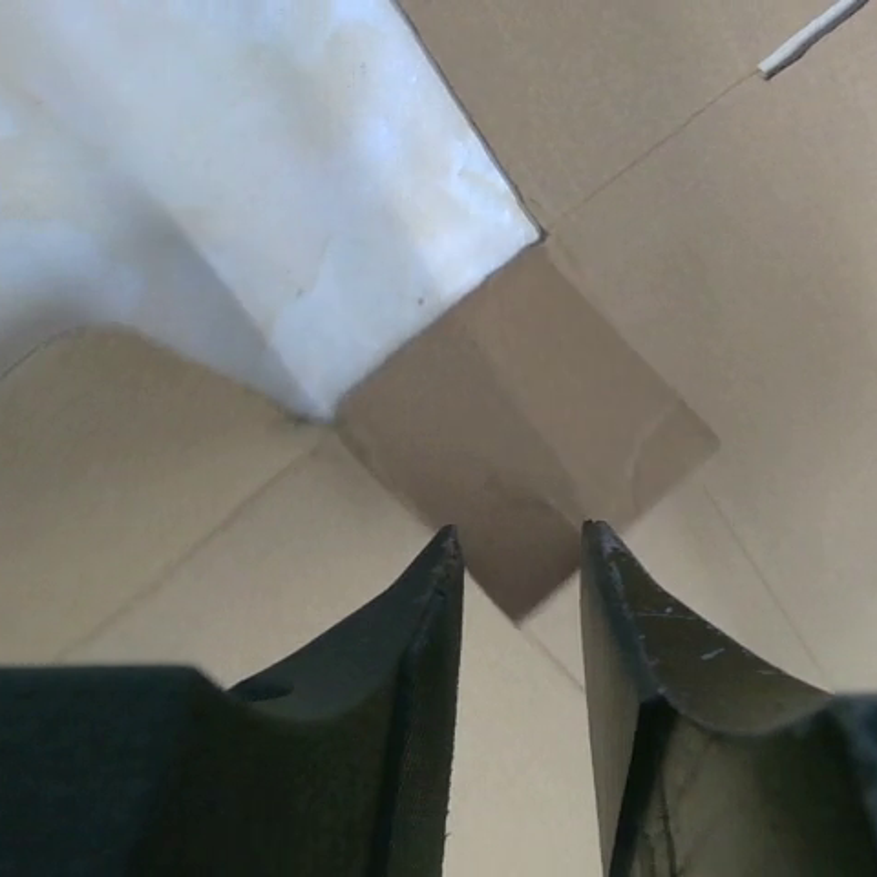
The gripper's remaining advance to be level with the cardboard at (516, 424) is 3.8 cm.
